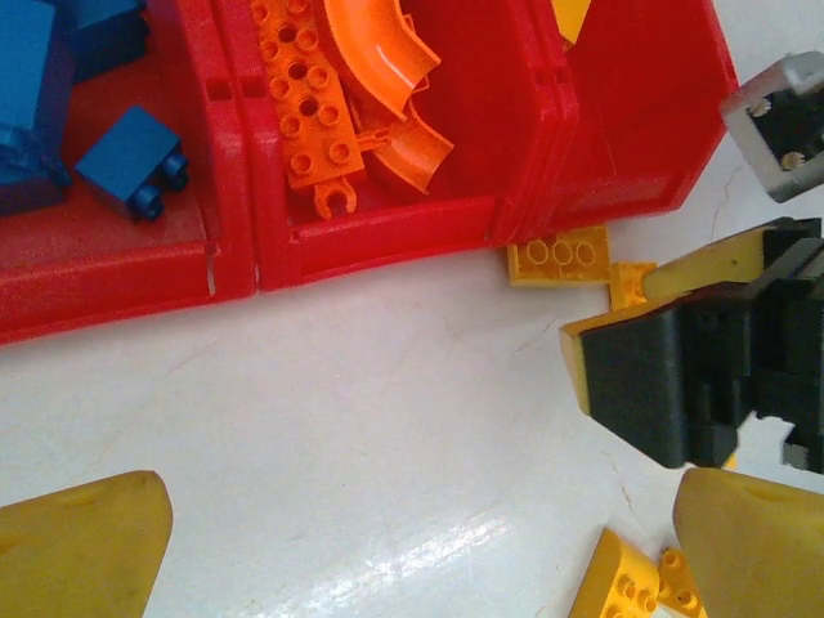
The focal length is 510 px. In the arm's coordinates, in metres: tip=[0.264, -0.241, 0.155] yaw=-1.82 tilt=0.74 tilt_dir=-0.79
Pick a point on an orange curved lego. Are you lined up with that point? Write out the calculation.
Orange curved lego: pixel (381, 58)
Going straight down, the gripper lands at: (281, 439)
Gap right in the picture: about 0.025 m
Gap up in the picture: about 0.154 m
Picture right, in the arm's axes = (cos(yaw), sin(yaw)) = (cos(-1.82), sin(-1.82)) = (-0.247, -0.969)
Picture up, in the arm's axes = (-sin(yaw), cos(yaw)) = (0.969, -0.247)
Move = gap right * picture right + gap up * picture up = 0.025 * (-0.247, -0.969) + 0.154 * (0.969, -0.247) = (0.143, -0.062) m
New position = tip + move = (0.264, -0.241) + (0.143, -0.062) = (0.407, -0.303) m
Distance to move = sqrt(0.143^2 + (-0.062)^2) = 0.156 m
Lined up (within 0.02 m)? 0.156 >= 0.02, so no
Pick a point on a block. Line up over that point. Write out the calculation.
Block: pixel (138, 161)
Going straight down, the gripper lands at: (281, 439)
Gap right in the picture: about -0.061 m
Gap up in the picture: about 0.100 m
Picture right, in the arm's axes = (cos(yaw), sin(yaw)) = (cos(-1.82), sin(-1.82)) = (-0.247, -0.969)
Picture up, in the arm's axes = (-sin(yaw), cos(yaw)) = (0.969, -0.247)
Move = gap right * picture right + gap up * picture up = -0.061 * (-0.247, -0.969) + 0.100 * (0.969, -0.247) = (0.112, 0.034) m
New position = tip + move = (0.264, -0.241) + (0.112, 0.034) = (0.376, -0.207) m
Distance to move = sqrt(0.112^2 + 0.034^2) = 0.117 m
Lined up before the move (within 0.02 m)? 0.117 >= 0.02, so no
